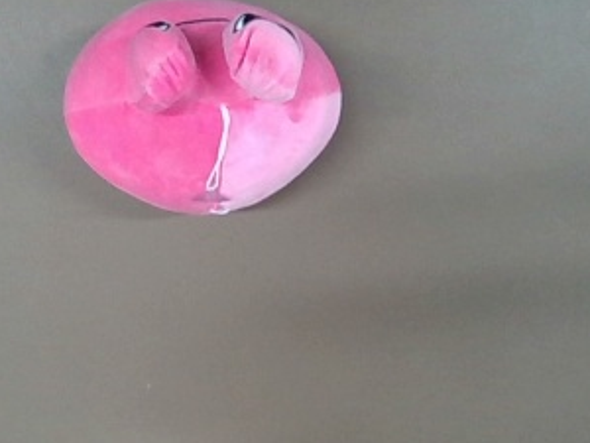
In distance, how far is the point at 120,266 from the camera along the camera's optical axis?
0.618 metres

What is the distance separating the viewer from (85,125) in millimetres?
508

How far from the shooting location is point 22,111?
591 millimetres

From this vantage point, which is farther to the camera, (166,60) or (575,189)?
(575,189)

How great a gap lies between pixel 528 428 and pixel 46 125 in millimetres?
481

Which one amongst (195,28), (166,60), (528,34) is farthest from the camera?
(528,34)

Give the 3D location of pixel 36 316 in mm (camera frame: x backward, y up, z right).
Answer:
(-615, -79, -216)

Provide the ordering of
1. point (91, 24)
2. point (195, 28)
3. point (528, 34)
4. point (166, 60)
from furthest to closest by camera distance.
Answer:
1. point (528, 34)
2. point (91, 24)
3. point (195, 28)
4. point (166, 60)

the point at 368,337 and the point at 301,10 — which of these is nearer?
the point at 301,10

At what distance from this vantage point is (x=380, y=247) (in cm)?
64.0

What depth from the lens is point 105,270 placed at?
2.023ft

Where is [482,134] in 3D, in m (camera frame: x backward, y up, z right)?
(-0.636, 0.069, 0.149)

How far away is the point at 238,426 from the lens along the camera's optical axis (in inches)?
25.55

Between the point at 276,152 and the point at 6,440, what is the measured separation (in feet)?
1.163

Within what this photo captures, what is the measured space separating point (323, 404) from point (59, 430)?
8.97 inches

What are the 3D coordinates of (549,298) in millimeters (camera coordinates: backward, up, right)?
(-663, -65, 211)

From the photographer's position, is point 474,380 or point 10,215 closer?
point 10,215

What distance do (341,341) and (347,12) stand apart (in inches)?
10.49

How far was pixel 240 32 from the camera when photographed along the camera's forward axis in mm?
434

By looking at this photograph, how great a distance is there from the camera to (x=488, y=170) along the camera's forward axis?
0.641m

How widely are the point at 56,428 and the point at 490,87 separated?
0.457 meters

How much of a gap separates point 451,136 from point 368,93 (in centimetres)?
7.6

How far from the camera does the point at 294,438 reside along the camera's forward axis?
0.656 m
